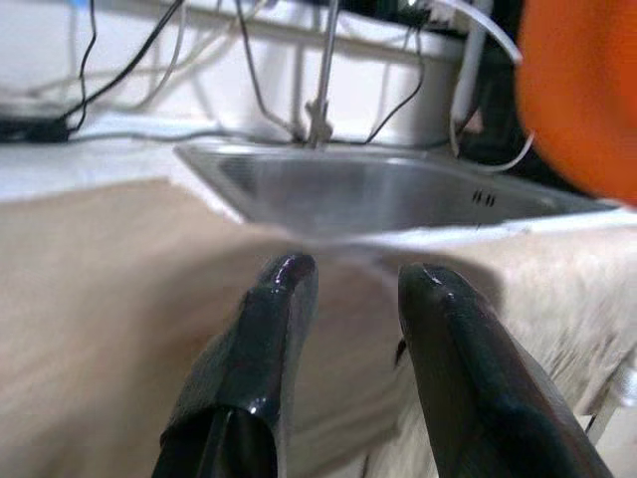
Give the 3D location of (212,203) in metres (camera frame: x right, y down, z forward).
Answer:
(-0.118, -0.038, 0.446)

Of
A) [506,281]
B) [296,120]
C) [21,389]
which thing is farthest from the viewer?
[296,120]

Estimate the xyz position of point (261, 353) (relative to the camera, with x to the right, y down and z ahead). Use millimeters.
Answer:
(-9, 18, 64)

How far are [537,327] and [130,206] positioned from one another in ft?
1.233

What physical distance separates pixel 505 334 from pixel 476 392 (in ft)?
0.047

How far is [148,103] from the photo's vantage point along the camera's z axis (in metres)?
0.662

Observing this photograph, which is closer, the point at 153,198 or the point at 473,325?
the point at 473,325

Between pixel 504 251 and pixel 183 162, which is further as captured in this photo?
pixel 183 162

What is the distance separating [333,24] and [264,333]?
72.2cm

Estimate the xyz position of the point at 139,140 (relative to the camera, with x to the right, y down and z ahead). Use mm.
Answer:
(-292, -158, 657)

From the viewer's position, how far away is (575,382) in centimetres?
48.8

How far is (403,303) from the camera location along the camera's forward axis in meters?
0.101

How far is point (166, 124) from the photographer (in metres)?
0.690

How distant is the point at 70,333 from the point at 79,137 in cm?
51.9

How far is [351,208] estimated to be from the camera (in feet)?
2.687

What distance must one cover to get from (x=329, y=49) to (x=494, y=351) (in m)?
0.724

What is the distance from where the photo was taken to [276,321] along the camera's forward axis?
0.070 meters

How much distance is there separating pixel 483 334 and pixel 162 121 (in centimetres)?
71.6

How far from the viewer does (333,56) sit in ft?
2.597

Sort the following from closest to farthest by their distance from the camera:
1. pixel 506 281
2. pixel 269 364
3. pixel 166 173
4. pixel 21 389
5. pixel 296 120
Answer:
1. pixel 269 364
2. pixel 21 389
3. pixel 506 281
4. pixel 166 173
5. pixel 296 120

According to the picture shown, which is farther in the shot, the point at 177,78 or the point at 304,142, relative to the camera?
the point at 304,142

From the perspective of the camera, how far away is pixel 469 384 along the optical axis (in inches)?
2.46

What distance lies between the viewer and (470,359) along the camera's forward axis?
6.4 centimetres
